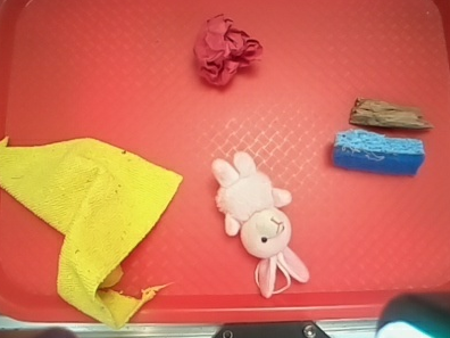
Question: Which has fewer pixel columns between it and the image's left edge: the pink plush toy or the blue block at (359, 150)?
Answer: The pink plush toy.

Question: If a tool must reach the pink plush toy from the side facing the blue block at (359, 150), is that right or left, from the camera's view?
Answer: Right.

